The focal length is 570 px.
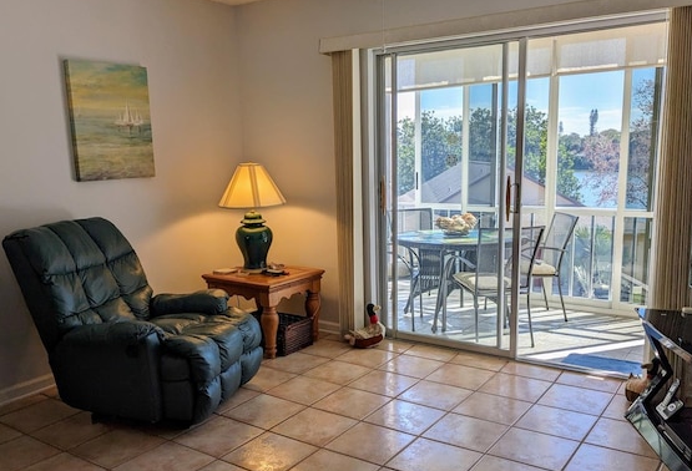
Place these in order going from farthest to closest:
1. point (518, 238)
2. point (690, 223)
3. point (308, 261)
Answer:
point (308, 261)
point (518, 238)
point (690, 223)

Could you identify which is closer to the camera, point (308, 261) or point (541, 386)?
point (541, 386)

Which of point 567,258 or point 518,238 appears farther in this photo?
point 567,258

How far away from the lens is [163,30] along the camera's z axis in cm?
404

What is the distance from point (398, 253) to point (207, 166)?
1635 mm

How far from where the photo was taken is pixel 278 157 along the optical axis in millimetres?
4511

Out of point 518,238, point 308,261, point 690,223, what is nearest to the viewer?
point 690,223

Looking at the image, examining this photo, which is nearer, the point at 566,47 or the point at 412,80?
the point at 412,80

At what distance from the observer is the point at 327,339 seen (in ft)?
14.2

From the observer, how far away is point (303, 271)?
417 cm

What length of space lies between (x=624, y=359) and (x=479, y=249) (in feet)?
4.12

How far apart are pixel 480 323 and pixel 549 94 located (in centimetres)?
227

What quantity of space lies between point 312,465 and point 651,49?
4.05 metres

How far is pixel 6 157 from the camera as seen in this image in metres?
3.22

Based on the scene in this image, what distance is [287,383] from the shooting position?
351cm

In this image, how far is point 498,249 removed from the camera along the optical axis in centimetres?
381

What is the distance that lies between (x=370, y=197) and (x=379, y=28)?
1.19 meters

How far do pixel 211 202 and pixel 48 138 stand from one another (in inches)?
53.1

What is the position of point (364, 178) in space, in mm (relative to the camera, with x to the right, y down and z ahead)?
(138, -419, 4174)

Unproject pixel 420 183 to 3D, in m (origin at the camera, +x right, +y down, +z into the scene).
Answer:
(0.54, -0.37, 4.08)

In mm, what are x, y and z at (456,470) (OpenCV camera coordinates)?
(488, 1033, 2502)

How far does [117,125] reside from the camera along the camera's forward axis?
12.3ft

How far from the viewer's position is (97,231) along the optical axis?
3.40 m
